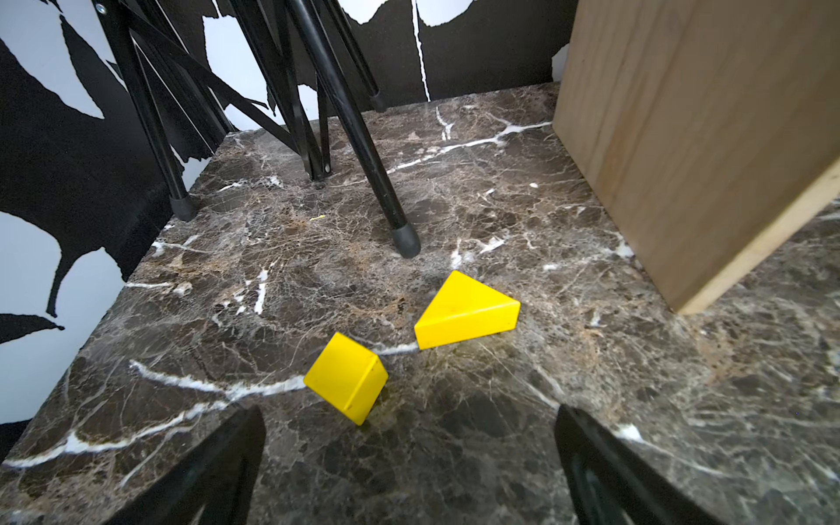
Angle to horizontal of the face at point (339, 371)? 8 degrees
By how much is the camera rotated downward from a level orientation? 51 degrees
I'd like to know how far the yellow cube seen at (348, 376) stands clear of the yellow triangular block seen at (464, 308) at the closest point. 2 centimetres
